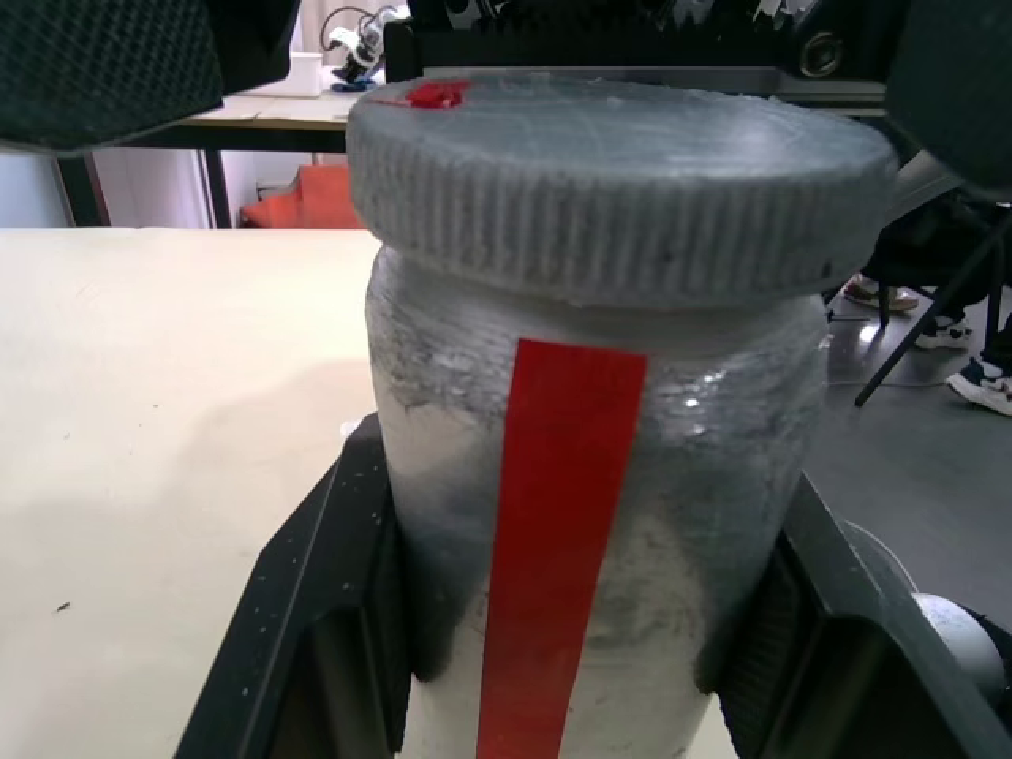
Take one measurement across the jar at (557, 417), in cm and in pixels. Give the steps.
True span ≈ 4.3 cm
Endpoints: (380, 417), (816, 417)
Span in pixels = 816 - 380 = 436 px
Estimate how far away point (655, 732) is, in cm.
7.1
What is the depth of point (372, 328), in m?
0.062
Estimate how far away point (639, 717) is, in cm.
6.9
